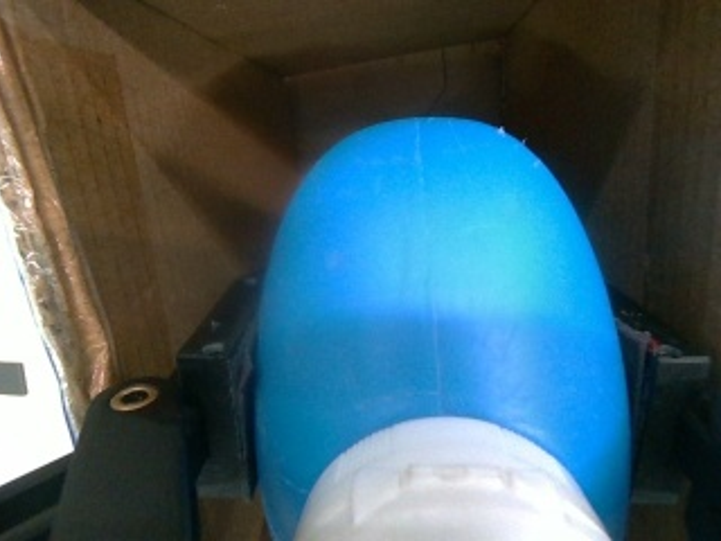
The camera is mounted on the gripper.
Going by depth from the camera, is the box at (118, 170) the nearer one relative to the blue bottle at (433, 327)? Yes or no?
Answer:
no
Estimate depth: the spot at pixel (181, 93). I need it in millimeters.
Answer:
It's about 116 mm away.
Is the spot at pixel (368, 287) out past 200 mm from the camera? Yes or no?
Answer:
no
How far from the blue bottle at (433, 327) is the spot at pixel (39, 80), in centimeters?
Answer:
Estimated: 6.7 cm.
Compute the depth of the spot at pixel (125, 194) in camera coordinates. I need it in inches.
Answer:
Roughly 3.6 in.
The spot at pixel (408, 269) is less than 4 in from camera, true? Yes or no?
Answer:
yes
